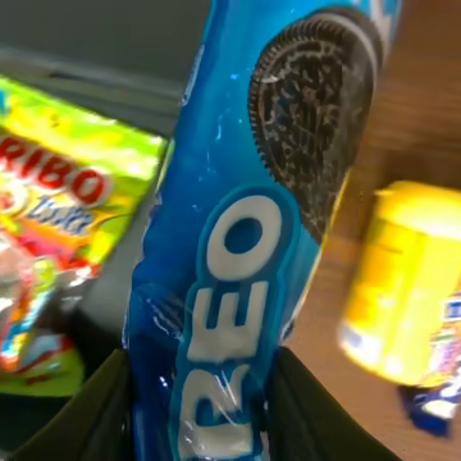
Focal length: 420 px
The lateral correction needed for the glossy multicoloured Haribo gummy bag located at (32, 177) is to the left.
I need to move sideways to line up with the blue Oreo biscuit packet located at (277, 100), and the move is 1.4 centimetres to the right.
